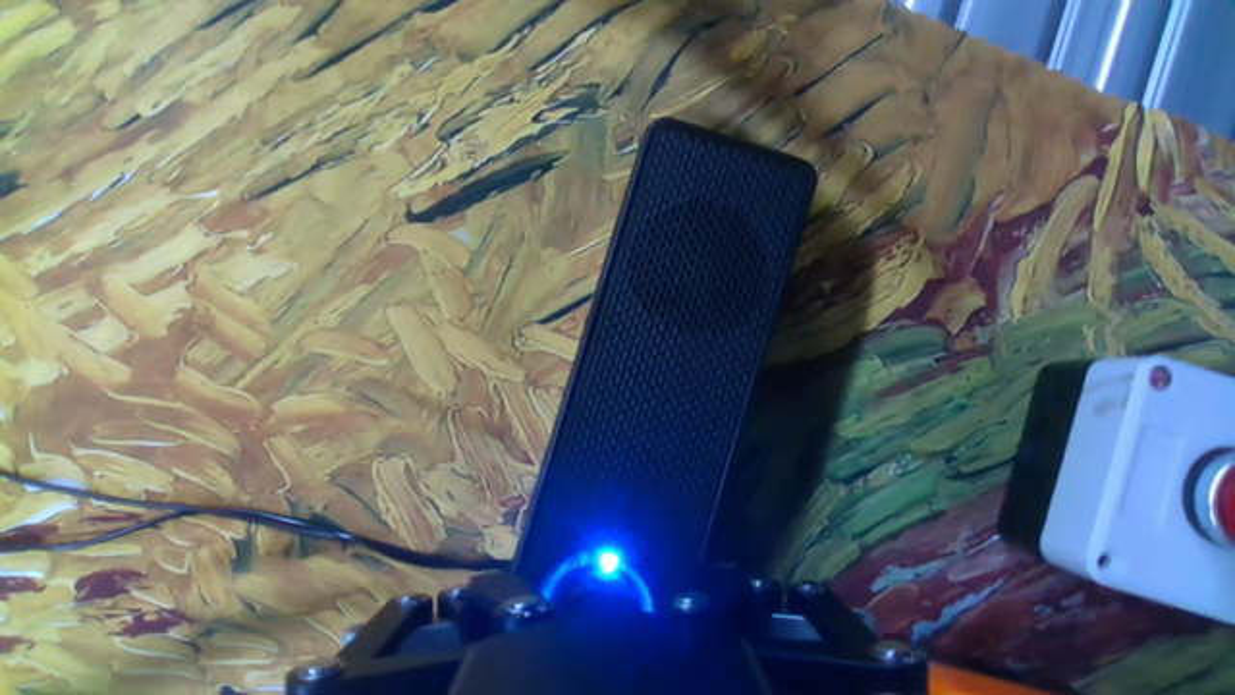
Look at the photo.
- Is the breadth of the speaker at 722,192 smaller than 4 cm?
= No
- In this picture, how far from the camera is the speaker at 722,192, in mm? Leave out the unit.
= 278
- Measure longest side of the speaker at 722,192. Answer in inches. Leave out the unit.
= 5.7
